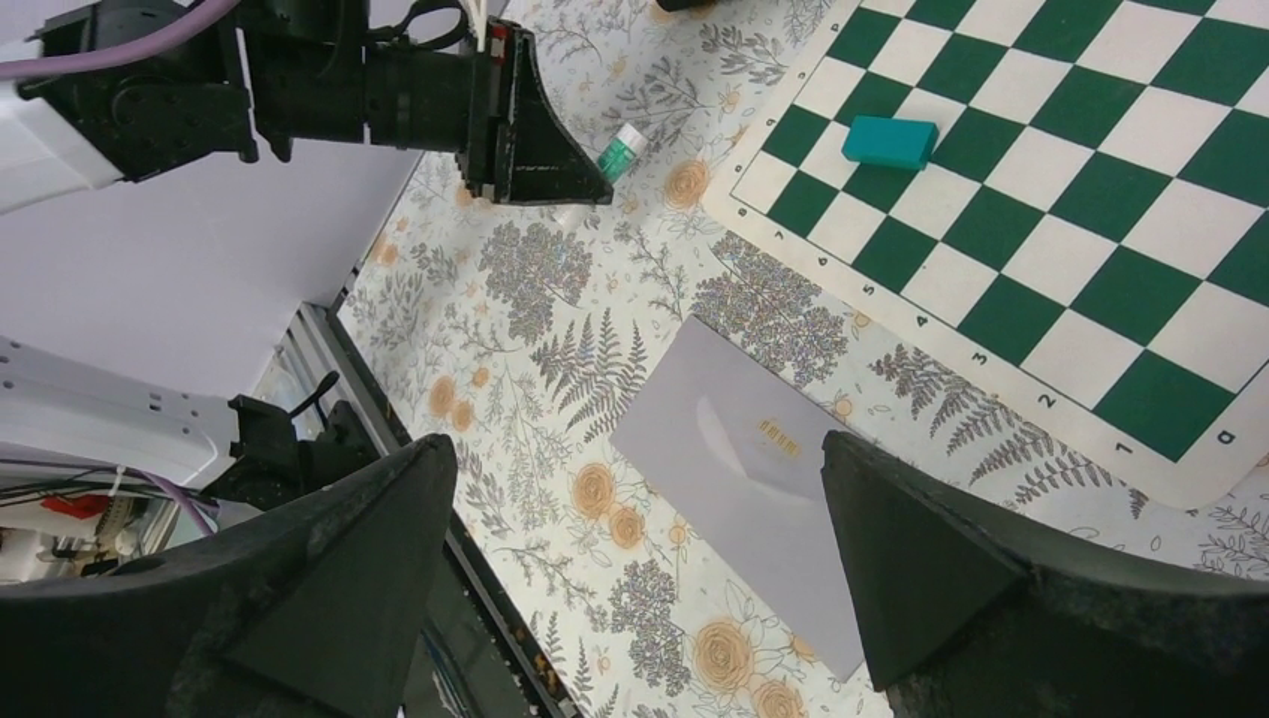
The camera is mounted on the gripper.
Query: Verify: width of the teal block at 892,142 > 4cm?
a: Yes
b: No
Result: b
Query: What's the physical length of the teal block at 892,142?
a: 2.3cm
b: 7.5cm
c: 5.0cm
d: 3.4cm
Result: c
Query: Roughly how far is the glue stick at 623,150 from the chessboard at 1055,258 in the actual scene?
a: 26.4cm
b: 13.1cm
c: 53.2cm
d: 107.0cm
Result: a
Query: What's the distance to the chessboard at 1055,258 from the camera position?
a: 49.2cm
b: 74.7cm
c: 32.4cm
Result: c
